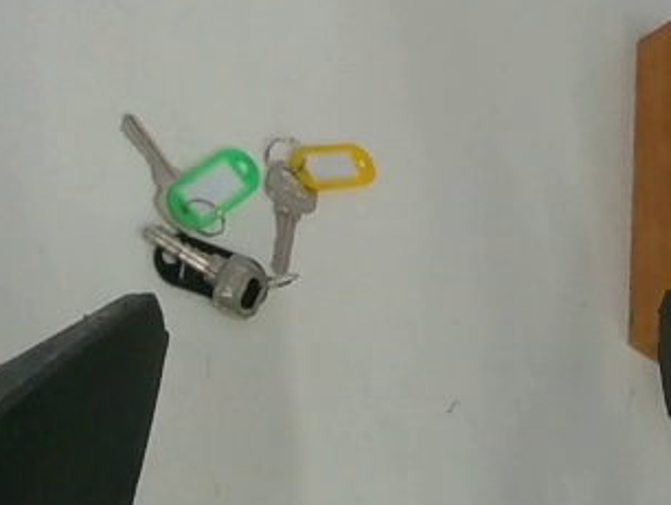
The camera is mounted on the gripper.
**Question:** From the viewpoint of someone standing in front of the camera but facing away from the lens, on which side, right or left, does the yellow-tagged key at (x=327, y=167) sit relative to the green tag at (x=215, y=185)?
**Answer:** Right.

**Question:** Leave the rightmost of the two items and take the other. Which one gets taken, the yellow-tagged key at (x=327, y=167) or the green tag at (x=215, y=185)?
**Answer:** The green tag.

